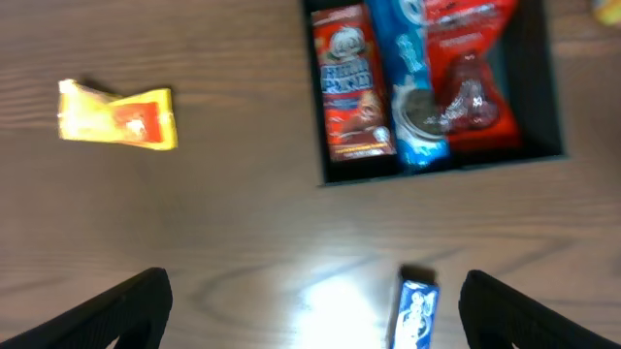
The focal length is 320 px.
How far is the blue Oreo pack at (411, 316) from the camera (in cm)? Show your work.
Actual size: about 3.5 cm
Endpoints: (398, 314), (434, 320)
Apparent size = sqrt((434 - 398)^2 + (320 - 314)^2) = 36 px
Depth = focal length * actual size / apparent size = 320 * 3.5 / 36 = 31.1 cm
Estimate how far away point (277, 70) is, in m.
0.35
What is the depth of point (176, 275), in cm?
35.8
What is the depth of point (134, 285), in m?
0.08
